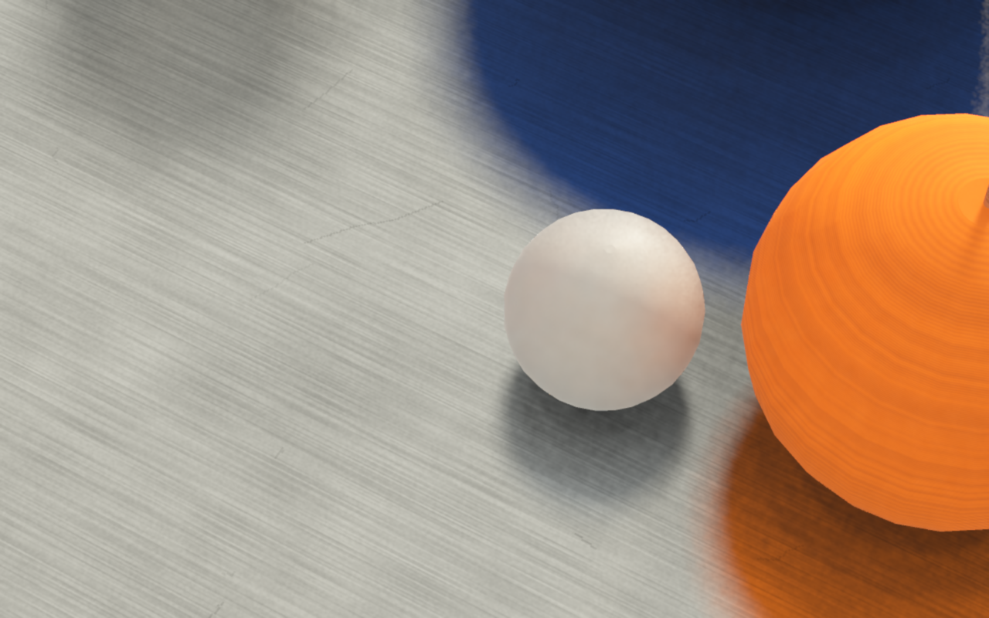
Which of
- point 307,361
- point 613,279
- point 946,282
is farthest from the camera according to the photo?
point 307,361

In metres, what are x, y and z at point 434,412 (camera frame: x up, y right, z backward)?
(-0.021, -0.012, -0.469)

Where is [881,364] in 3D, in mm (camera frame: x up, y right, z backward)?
(-10, 68, -406)

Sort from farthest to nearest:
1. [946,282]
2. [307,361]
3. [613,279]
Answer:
1. [307,361]
2. [613,279]
3. [946,282]

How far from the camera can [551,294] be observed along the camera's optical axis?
443mm

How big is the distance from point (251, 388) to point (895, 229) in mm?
138

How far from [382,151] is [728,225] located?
7.7 centimetres

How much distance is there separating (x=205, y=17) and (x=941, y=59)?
16.8 cm

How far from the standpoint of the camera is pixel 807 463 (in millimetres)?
431

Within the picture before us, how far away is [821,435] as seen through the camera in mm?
420

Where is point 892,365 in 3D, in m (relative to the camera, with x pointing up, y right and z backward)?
(-0.010, 0.069, -0.405)

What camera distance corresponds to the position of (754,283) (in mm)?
433

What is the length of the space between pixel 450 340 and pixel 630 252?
2.08 inches

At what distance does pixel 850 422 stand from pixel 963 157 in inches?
2.05

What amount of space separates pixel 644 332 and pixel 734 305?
49 millimetres

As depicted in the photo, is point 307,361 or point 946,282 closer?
point 946,282

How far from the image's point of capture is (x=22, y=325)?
479mm

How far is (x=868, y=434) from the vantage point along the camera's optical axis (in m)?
0.412

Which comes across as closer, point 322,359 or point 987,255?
point 987,255

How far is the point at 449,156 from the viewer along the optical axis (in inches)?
19.98

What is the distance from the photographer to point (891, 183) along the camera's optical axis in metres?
0.416

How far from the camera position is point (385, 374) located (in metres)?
0.474

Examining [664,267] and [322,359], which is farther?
[322,359]
